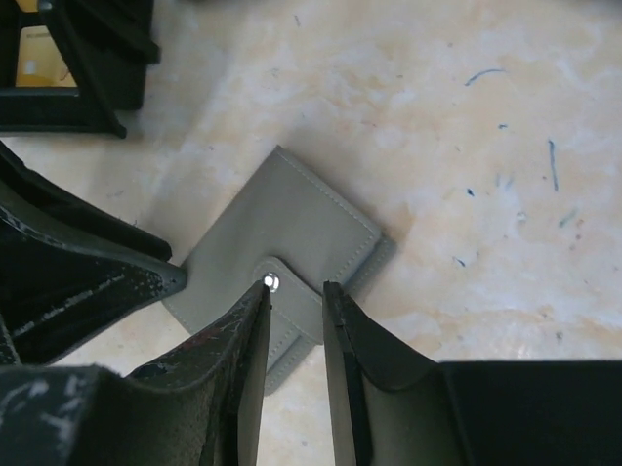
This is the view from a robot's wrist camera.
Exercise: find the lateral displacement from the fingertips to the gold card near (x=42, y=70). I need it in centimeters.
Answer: It's 16.7 centimeters left.
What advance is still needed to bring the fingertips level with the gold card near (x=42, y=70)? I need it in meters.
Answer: About 0.174 meters along the axis.
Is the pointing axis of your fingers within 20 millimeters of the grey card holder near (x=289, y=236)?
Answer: No.
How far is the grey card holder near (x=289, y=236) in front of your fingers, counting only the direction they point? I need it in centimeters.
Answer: 5.9 centimeters or so.
